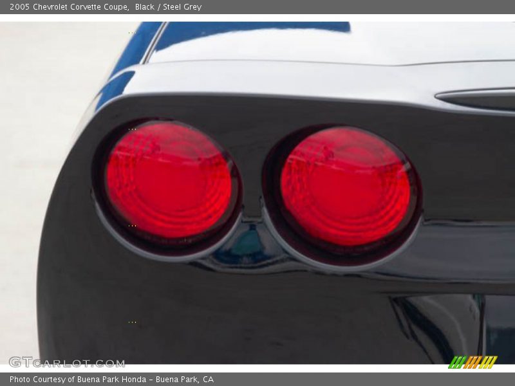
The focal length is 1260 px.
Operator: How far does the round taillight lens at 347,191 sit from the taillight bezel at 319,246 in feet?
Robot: 0.2
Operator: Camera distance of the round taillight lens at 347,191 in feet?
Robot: 4.0
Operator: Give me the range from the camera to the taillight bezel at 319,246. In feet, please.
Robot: 4.1
